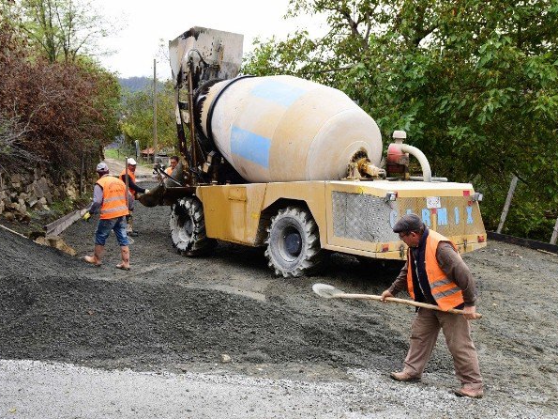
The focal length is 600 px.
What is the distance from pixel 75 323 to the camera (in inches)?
218

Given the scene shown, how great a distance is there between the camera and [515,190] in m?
13.1

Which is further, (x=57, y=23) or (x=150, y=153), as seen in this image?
(x=150, y=153)

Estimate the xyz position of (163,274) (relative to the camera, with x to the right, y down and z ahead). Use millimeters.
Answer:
(-1572, 888, 8173)

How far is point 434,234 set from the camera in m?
4.46

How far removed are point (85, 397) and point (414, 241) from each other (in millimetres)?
2531

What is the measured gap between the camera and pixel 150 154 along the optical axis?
55.6 meters

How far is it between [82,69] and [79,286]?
15.3 metres

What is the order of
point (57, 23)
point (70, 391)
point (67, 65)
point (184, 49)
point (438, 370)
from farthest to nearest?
point (57, 23), point (67, 65), point (184, 49), point (438, 370), point (70, 391)

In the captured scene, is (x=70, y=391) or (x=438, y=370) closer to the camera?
(x=70, y=391)

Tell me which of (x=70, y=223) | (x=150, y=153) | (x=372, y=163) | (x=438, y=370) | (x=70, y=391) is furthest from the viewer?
(x=150, y=153)

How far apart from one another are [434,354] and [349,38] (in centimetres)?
1102

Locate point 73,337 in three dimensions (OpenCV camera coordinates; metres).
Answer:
(-1.82, 1.13, 5.31)

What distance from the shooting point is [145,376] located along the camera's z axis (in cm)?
447

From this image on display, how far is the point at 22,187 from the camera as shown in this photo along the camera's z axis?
13.5m

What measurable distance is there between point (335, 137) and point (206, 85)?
323cm

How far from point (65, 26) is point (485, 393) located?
25320mm

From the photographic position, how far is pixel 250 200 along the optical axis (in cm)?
835

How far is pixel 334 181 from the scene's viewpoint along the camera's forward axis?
7.21 m

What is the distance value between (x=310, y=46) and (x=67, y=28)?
589 inches

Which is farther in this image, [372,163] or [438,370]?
[372,163]

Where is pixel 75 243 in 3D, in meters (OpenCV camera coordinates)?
(-3.73, 0.63, 10.98)

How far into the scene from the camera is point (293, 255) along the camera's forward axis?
26.3 feet
